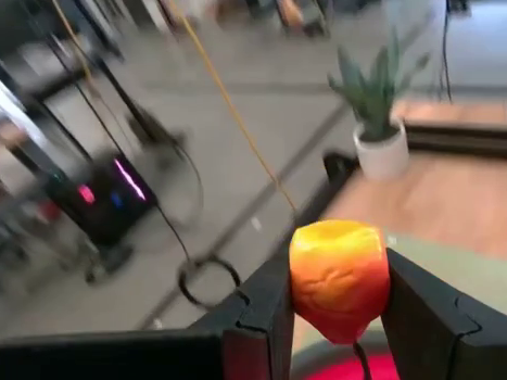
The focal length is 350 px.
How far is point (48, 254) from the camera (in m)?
2.647
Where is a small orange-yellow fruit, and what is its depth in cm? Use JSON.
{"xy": [339, 276], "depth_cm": 8.9}
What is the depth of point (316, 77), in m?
3.699
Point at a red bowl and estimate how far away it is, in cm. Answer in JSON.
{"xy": [357, 375], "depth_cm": 21.8}
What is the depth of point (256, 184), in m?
2.505
